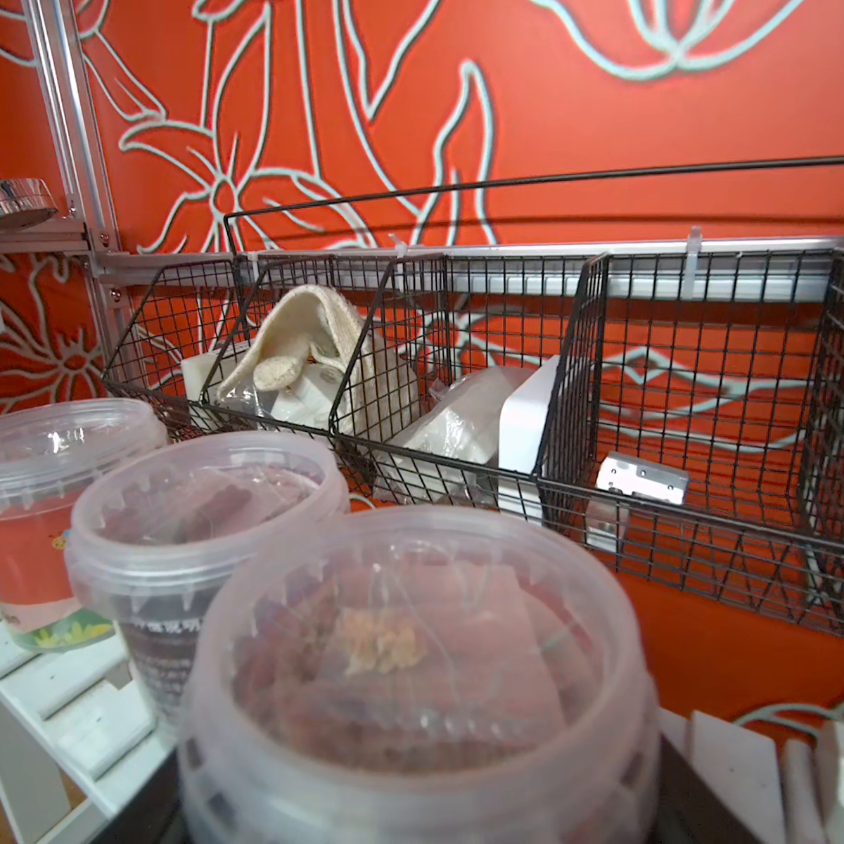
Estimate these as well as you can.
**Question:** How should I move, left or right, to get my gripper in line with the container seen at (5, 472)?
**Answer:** left

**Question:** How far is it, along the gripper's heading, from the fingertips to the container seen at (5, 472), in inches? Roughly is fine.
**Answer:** roughly 2 inches

